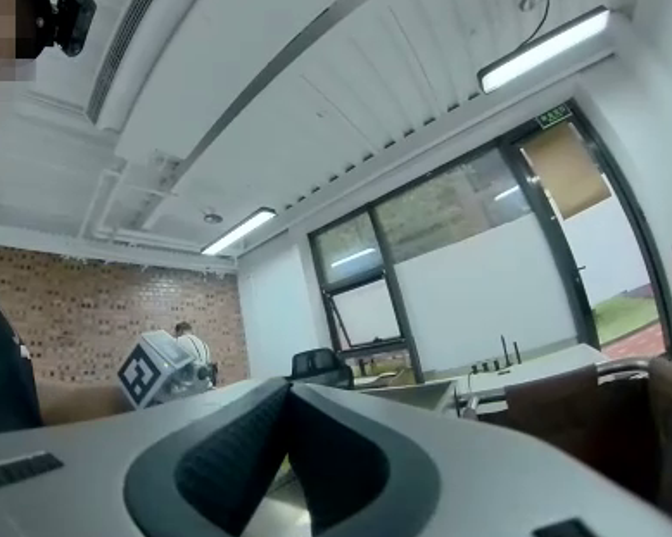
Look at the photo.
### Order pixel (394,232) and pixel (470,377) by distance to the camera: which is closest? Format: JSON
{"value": "pixel (470,377)"}

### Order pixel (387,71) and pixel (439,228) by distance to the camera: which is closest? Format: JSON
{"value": "pixel (387,71)"}

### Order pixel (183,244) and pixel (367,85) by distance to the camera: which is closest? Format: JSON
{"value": "pixel (367,85)"}

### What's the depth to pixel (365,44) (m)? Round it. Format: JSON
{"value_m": 1.4}

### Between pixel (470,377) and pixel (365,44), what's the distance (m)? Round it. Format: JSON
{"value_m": 2.7}

